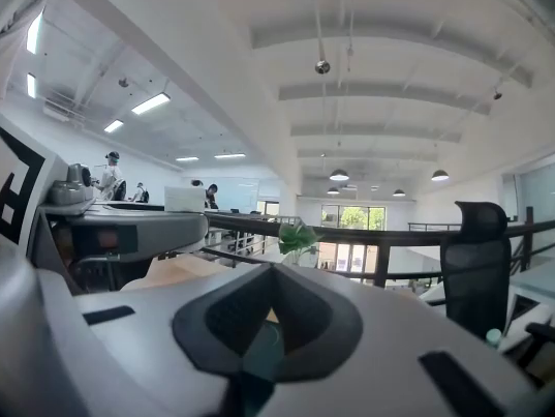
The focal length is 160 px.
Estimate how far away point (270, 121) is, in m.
3.045
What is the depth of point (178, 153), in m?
6.210
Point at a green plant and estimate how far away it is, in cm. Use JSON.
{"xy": [300, 236], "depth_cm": 49.2}
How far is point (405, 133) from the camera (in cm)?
340.4
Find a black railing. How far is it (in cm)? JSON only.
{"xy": [392, 234], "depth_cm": 65.5}
